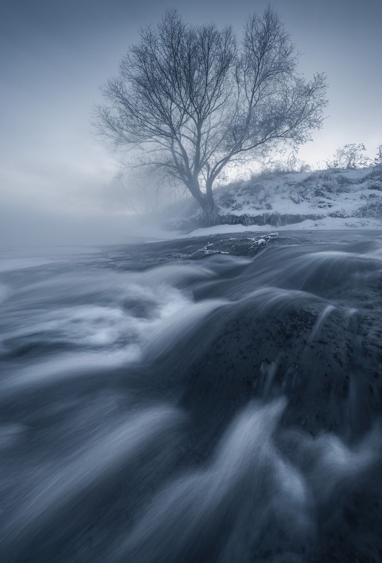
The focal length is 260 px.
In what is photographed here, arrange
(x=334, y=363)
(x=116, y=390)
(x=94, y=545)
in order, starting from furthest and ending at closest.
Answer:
1. (x=116, y=390)
2. (x=334, y=363)
3. (x=94, y=545)

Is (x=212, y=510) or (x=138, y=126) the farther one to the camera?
(x=138, y=126)

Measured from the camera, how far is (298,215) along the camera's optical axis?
10.3 meters

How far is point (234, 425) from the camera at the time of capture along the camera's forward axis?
1571mm

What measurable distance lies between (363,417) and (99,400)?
5.28ft

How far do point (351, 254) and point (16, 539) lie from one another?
152 inches

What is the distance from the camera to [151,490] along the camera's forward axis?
4.31 feet

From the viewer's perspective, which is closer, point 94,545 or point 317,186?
point 94,545

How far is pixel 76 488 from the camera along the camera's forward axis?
133cm

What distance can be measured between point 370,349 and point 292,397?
1.87 ft

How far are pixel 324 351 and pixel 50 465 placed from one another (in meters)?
1.71

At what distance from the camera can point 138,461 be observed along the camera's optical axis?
1.46m

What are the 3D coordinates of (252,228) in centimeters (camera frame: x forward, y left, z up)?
(1063, -256, 226)

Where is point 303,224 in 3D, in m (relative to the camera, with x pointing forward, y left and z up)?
(9.66, -4.24, 2.19)

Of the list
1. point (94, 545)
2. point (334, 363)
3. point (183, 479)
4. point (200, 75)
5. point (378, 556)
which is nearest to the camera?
point (378, 556)

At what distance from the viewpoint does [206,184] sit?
13536mm

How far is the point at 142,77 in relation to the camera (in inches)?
410

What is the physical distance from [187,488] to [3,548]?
2.57 feet

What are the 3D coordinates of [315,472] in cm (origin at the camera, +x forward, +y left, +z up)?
(125, -57, -87)

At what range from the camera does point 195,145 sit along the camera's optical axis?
40.3 feet

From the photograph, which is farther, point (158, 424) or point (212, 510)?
point (158, 424)

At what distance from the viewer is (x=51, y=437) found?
1.57m

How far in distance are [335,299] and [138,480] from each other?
2.04 meters
